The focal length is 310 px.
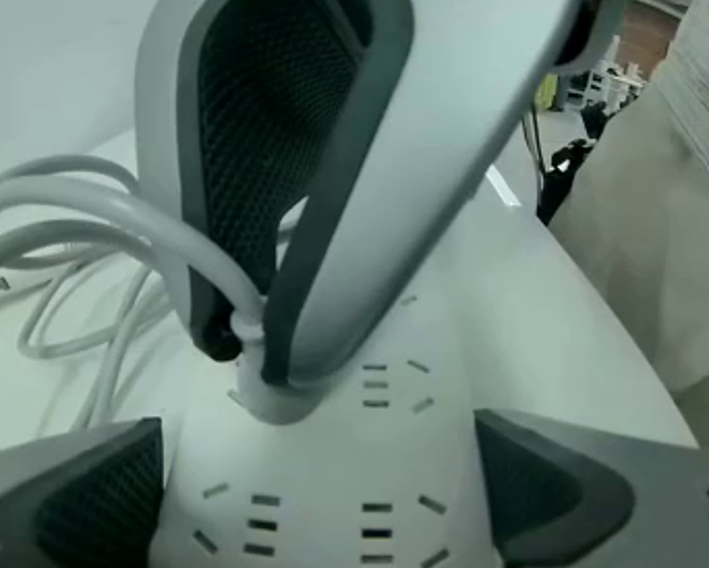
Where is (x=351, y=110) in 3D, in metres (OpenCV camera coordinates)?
(0.000, -0.031, 0.051)

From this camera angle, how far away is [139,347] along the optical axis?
12.9cm

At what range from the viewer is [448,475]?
0.063 m

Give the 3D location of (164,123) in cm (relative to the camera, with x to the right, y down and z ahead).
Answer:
(-4.7, -4.1, 6.5)

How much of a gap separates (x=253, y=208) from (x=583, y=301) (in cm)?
17.4

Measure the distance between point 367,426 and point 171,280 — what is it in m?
0.062

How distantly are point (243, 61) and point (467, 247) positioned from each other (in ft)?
0.518

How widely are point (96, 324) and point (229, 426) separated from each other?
131mm

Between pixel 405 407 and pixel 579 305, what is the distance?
138 mm

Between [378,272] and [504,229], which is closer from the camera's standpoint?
[378,272]

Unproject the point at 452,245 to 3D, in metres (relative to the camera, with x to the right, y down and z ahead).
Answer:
(0.061, -0.023, 0.190)

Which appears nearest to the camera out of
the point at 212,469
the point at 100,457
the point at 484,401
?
the point at 100,457

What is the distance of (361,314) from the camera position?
6.2 cm

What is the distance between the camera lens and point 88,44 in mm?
309

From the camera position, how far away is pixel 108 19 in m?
0.333

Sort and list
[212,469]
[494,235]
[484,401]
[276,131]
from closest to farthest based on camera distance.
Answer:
1. [212,469]
2. [276,131]
3. [484,401]
4. [494,235]

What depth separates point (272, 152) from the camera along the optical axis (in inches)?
3.68

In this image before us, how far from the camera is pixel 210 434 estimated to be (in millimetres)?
66

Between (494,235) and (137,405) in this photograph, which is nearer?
(137,405)

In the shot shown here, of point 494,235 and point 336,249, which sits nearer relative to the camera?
point 336,249

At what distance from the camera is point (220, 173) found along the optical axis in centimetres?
7.4

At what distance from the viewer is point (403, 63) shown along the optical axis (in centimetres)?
4.8
